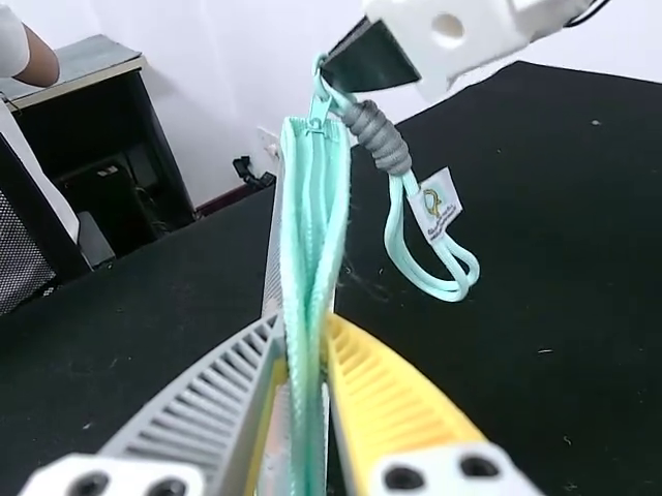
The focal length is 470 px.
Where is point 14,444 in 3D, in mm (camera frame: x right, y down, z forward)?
(-214, 143, 329)

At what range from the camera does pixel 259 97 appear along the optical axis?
1.589 metres

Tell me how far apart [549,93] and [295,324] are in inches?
22.91

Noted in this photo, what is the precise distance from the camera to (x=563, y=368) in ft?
0.985

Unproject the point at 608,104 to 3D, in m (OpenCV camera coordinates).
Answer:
(0.329, -0.156, 0.537)

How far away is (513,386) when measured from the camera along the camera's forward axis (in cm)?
29.7

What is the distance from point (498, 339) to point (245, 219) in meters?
0.275

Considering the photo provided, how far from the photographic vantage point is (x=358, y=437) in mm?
88

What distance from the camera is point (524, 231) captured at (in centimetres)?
40.2

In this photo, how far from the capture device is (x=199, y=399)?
93 mm

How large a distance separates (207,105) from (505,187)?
1459 mm

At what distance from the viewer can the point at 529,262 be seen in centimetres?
37.3

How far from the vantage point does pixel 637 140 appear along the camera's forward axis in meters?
0.476

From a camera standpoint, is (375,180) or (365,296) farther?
(375,180)

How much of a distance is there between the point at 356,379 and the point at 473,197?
15.03 inches

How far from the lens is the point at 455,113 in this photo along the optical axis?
0.591 meters

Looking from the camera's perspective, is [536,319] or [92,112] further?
[92,112]

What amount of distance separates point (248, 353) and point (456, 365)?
0.784 feet

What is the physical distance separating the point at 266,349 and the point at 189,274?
0.345 m

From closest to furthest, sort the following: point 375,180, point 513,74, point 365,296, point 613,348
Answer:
point 613,348
point 365,296
point 375,180
point 513,74

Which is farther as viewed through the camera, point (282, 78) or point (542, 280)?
point (282, 78)

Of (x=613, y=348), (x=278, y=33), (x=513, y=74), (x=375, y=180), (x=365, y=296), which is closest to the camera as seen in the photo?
(x=613, y=348)

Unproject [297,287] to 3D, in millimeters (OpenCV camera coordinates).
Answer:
(-6, 13, 131)
